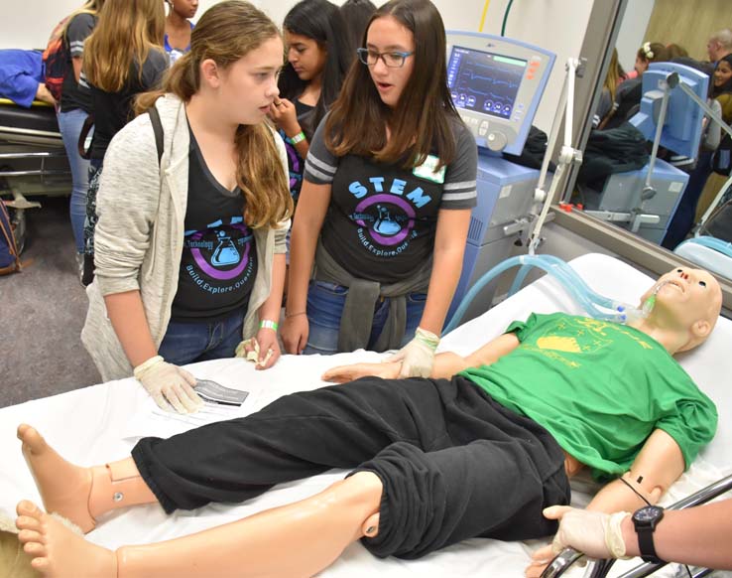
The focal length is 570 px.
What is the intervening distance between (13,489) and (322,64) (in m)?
1.53

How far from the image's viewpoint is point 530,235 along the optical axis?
2.30 metres

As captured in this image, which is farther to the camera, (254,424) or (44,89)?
(44,89)

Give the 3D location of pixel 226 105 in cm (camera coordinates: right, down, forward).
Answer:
(-31, -41, 125)

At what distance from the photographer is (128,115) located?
2025 millimetres

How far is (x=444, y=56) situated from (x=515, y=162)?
40.6 inches

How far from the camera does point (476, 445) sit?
127 cm

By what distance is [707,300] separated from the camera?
5.47 ft

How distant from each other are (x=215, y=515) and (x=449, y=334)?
1.02m

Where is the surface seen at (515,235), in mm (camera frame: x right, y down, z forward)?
(651, -231, 2471)

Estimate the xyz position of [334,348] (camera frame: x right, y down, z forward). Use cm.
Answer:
(-10, 19, 186)

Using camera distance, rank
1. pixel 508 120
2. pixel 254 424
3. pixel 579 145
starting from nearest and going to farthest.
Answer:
1. pixel 254 424
2. pixel 508 120
3. pixel 579 145

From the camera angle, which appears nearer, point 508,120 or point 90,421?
point 90,421

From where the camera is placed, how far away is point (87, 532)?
3.56ft

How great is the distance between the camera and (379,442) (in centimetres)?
131

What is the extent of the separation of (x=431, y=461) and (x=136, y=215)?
0.81 meters

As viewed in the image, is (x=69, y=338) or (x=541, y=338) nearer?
(x=541, y=338)

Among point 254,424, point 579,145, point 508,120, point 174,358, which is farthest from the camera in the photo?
point 579,145

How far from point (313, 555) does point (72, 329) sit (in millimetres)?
1979

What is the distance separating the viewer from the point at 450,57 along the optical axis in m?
2.37

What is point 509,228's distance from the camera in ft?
7.62

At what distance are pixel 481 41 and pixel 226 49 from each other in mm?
1429

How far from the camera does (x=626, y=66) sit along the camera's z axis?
2.85 meters
